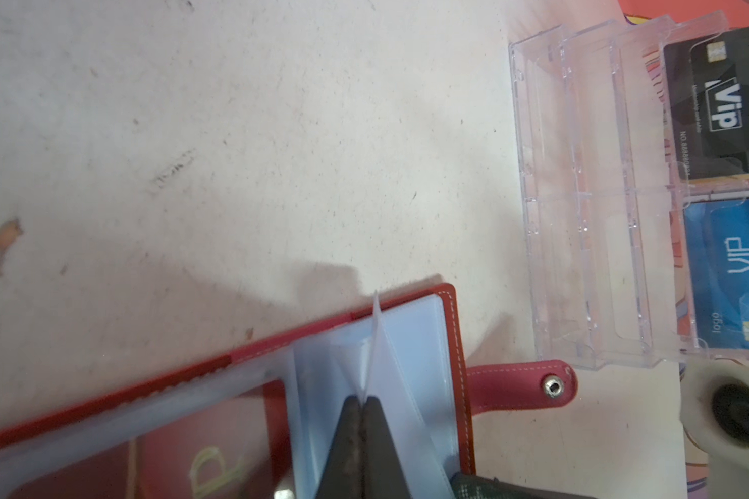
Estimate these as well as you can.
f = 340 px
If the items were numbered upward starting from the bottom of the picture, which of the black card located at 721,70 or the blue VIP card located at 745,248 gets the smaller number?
The blue VIP card.
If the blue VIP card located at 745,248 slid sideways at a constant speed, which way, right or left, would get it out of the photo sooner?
Right.
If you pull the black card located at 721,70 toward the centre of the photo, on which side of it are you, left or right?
Left.
